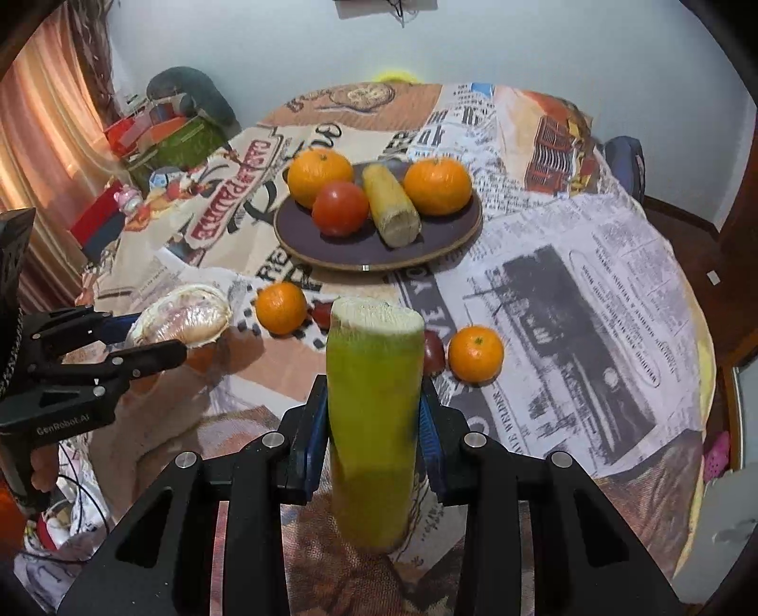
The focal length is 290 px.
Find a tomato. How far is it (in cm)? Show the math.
Location: (340, 206)
Edge pixels: (323, 234), (356, 185)
Apparent size = sqrt((356 - 323)^2 + (234 - 185)^2) = 59 px
Real size ≈ 4.9 cm
Depth = focal length * real size / apparent size = 290 * 4.9 / 59 = 24.1 cm
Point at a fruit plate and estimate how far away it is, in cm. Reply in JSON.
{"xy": [361, 251], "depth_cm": 23.6}
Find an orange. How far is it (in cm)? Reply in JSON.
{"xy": [474, 351], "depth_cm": 15.6}
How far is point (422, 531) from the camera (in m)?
0.120
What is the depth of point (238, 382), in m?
0.183
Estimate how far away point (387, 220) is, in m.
0.211
